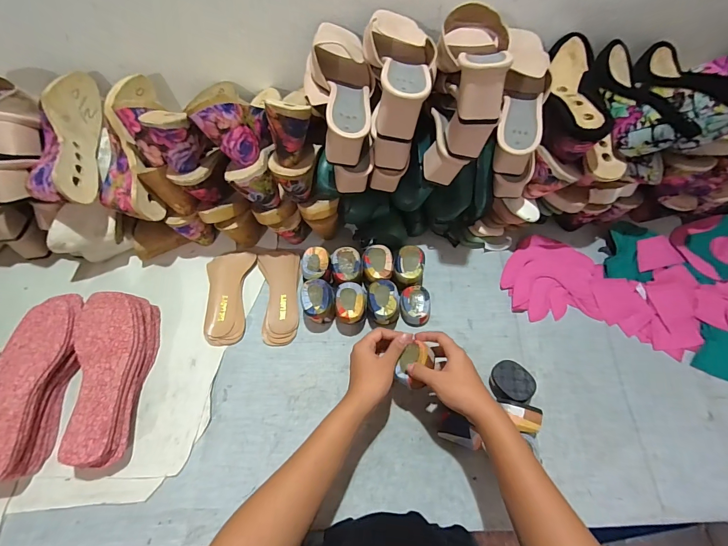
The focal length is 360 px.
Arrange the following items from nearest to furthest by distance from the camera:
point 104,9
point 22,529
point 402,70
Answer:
point 402,70 < point 22,529 < point 104,9

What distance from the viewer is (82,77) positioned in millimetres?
572

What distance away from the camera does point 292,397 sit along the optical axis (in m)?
0.549

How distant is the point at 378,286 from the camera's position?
562mm

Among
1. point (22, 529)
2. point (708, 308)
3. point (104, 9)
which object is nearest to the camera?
point (22, 529)

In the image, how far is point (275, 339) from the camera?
58.7 centimetres

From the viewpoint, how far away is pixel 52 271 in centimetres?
65.4

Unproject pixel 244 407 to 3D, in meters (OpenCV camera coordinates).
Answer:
(-0.182, 0.205, 0.544)

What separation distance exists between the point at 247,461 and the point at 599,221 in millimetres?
724

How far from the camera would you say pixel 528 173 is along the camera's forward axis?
530 mm

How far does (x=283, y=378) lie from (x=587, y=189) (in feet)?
1.865

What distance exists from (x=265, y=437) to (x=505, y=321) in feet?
1.385

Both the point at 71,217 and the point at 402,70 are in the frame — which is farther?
the point at 71,217

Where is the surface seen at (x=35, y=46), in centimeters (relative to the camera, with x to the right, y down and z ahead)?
(-49.7, -34.3, 54.2)

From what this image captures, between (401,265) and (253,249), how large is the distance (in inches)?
11.05

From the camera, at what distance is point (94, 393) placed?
0.492 m

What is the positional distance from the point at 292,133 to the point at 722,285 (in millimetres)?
742

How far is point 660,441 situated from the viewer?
0.514 metres

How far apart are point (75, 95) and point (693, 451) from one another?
41.86 inches

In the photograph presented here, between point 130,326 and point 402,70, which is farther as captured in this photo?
point 130,326

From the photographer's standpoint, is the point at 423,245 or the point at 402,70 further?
the point at 423,245

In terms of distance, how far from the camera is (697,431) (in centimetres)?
52.1

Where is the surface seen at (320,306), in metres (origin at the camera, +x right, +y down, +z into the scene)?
(-0.068, 0.052, 0.558)
